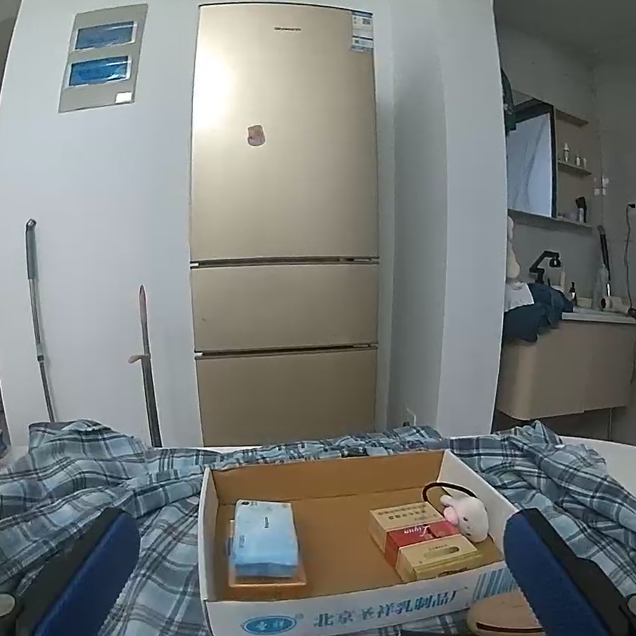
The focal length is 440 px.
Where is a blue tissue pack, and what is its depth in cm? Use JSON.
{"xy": [265, 548], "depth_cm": 26.4}
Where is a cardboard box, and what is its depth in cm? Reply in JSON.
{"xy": [332, 551], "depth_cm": 33.6}
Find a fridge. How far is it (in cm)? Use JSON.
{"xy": [285, 164], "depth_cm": 107.9}
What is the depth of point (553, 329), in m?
1.432
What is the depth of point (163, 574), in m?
0.296
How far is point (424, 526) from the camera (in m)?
0.331
